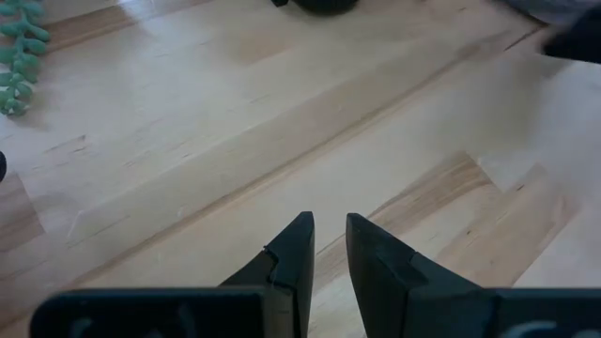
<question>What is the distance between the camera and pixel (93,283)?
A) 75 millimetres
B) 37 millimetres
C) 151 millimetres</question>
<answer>C</answer>
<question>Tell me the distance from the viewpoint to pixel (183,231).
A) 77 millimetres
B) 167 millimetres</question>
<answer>B</answer>
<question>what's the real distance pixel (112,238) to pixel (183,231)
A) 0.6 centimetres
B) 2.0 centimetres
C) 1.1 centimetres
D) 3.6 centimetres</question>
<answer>D</answer>
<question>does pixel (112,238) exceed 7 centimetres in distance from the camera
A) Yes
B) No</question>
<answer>A</answer>
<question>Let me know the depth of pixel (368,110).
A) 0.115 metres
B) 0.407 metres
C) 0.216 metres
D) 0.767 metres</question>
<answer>C</answer>
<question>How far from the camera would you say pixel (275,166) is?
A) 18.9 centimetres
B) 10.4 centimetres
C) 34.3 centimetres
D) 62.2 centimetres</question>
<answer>A</answer>
